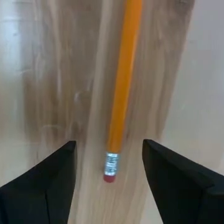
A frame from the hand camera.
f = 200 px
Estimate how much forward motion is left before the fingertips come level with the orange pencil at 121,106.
0.5 cm.

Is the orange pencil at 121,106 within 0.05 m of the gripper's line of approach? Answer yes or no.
Yes.

